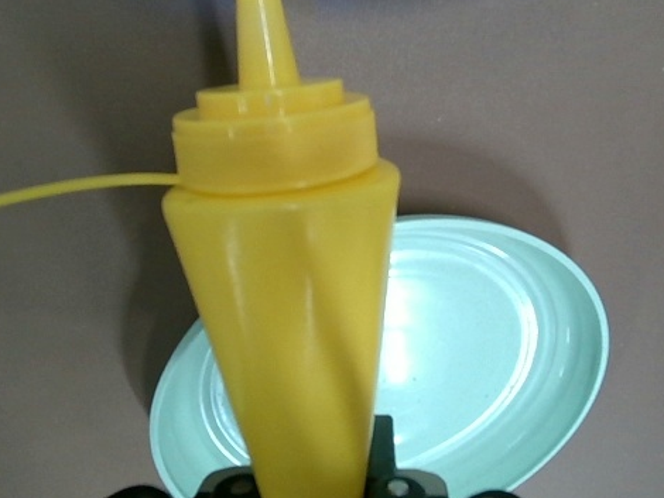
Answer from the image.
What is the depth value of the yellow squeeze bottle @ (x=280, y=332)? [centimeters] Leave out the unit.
9.4
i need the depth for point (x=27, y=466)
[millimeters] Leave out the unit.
250
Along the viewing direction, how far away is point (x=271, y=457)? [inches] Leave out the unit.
4.2
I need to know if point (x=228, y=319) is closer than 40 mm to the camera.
No.
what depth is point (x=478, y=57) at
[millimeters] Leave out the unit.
184
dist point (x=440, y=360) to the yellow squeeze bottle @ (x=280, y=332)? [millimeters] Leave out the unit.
175
